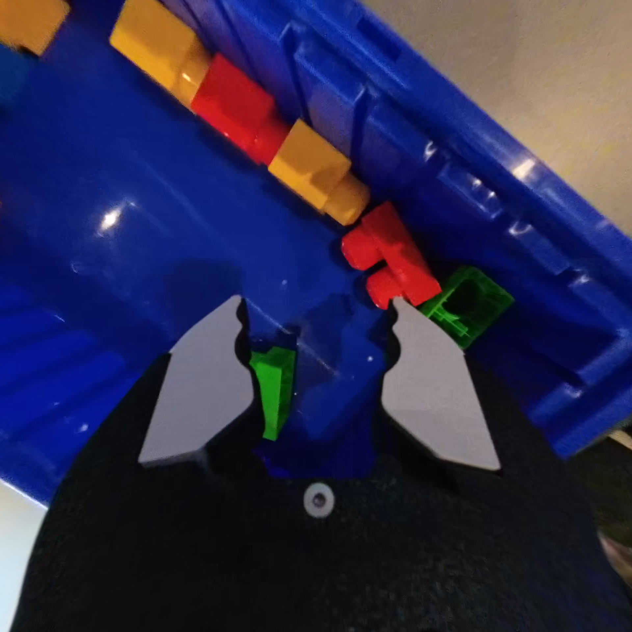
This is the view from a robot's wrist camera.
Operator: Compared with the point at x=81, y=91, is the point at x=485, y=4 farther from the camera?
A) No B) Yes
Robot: A) No
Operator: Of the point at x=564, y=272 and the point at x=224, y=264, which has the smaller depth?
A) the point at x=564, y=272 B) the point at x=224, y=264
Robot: A) the point at x=564, y=272
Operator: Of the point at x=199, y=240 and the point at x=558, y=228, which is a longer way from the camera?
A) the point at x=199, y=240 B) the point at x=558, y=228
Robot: A) the point at x=199, y=240
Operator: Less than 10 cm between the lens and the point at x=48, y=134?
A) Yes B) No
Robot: B) No
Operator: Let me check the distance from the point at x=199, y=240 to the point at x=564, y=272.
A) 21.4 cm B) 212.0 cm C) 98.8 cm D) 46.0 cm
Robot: A) 21.4 cm
